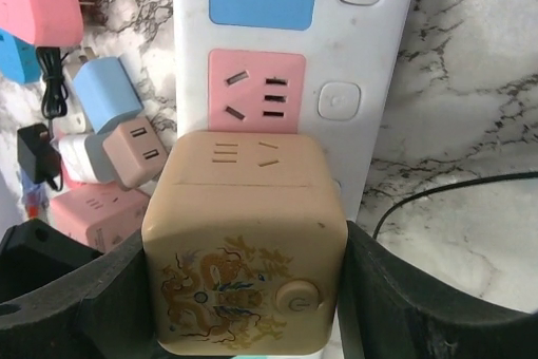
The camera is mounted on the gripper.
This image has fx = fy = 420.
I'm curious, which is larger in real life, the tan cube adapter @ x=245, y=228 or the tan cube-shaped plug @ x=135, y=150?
the tan cube adapter
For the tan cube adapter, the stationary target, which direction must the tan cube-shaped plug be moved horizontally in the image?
right
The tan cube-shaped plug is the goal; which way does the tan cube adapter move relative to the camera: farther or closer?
farther
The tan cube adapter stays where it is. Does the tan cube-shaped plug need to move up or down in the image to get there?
down
